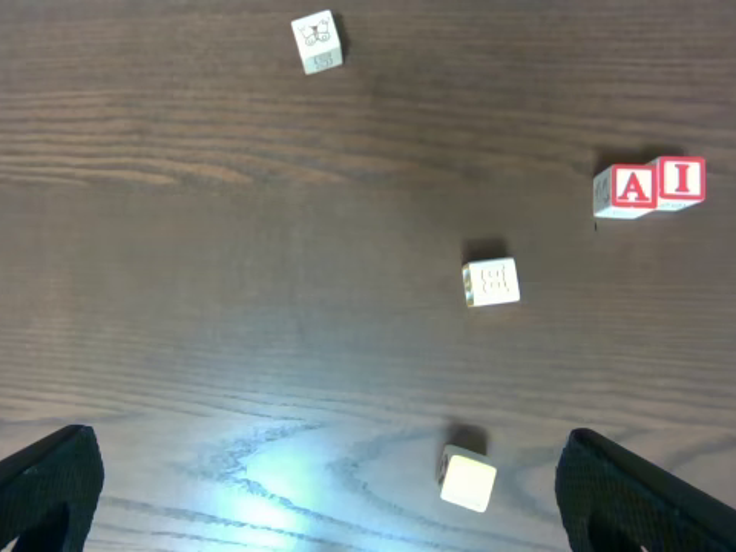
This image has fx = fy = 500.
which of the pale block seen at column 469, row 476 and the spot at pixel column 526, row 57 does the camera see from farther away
spot at pixel column 526, row 57
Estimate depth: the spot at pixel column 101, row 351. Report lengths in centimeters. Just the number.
37.2
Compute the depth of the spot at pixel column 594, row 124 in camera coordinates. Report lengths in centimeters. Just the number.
38.5
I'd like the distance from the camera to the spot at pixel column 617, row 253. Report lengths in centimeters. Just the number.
37.5
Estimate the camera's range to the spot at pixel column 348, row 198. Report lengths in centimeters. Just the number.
38.1
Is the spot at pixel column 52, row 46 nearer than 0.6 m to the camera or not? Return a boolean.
true
